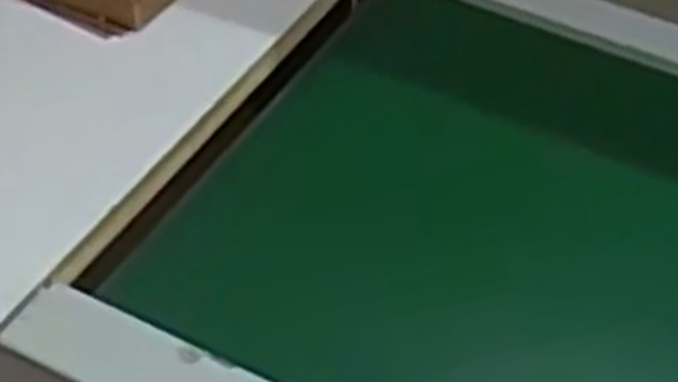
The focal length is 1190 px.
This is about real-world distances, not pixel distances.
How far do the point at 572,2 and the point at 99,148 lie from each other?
0.991 feet

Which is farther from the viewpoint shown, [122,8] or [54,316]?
[122,8]

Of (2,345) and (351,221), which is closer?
(2,345)

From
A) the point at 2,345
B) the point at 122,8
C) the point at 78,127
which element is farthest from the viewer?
the point at 122,8

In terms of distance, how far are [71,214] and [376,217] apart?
0.153m

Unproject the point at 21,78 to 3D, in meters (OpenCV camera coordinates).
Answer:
(-0.162, -0.057, 0.605)

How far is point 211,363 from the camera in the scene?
1.539 ft

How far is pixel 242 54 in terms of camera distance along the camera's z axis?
63.6 centimetres

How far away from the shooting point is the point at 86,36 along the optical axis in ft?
2.098

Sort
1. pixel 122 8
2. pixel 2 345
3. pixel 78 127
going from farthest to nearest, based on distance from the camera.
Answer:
pixel 122 8 > pixel 78 127 > pixel 2 345

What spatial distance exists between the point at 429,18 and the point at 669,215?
0.650 feet

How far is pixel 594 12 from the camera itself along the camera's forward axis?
0.700 metres

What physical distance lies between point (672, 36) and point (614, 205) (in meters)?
0.142

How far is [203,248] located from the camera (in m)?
0.561

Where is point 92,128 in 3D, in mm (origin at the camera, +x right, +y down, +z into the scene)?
(-121, -31, 580)

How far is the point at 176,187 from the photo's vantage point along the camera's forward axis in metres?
0.568

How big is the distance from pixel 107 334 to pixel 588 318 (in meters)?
0.261

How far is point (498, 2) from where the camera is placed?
697 millimetres

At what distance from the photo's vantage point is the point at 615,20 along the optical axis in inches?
27.39

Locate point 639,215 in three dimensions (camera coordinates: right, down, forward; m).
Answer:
(0.151, 0.012, 0.597)

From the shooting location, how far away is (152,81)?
0.611 meters

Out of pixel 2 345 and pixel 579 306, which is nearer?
pixel 2 345

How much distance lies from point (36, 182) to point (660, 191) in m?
0.302
